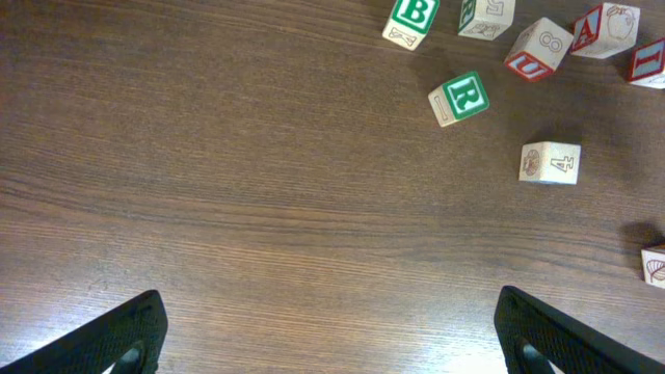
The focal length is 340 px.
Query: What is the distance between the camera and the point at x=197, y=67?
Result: 270mm
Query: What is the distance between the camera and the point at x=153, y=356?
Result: 88mm
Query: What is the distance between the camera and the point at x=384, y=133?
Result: 280mm
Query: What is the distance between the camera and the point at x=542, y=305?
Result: 82mm
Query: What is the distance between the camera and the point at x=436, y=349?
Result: 286mm
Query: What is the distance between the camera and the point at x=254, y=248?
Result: 275mm
